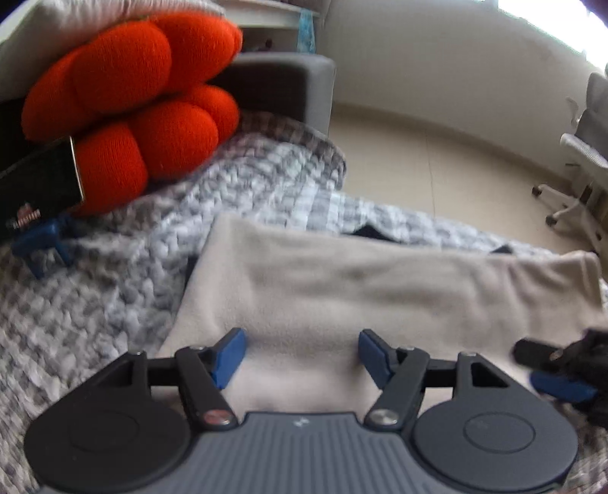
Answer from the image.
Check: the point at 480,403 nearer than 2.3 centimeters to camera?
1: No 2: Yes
1
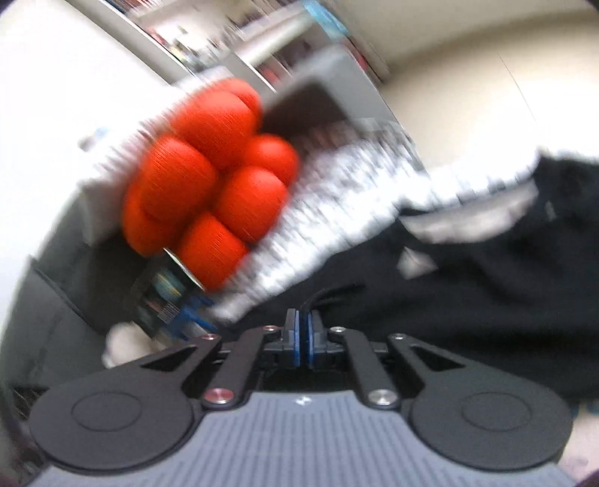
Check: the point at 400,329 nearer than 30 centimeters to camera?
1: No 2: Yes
2
